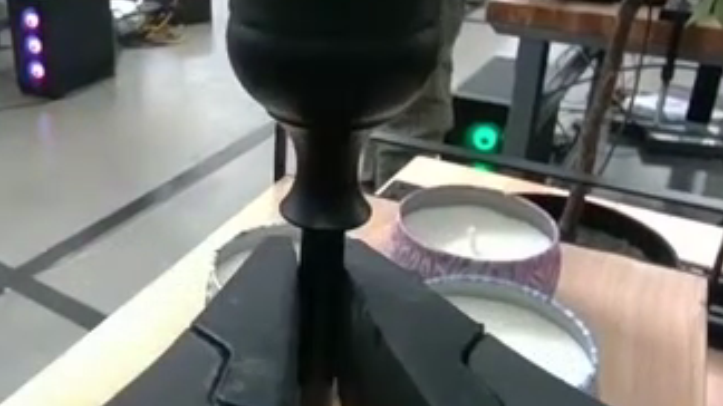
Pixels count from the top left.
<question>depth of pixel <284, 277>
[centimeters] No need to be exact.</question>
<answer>approx. 9 centimeters</answer>
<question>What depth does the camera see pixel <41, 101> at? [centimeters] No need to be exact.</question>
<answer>approx. 307 centimeters</answer>
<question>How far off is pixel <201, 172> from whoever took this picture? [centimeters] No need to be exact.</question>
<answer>approx. 258 centimeters</answer>
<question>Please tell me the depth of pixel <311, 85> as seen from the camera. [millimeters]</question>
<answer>approx. 74 millimeters</answer>
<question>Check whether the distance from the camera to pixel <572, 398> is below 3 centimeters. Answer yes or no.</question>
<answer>no</answer>
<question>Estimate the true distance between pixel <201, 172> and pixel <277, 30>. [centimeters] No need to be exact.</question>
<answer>approx. 257 centimeters</answer>
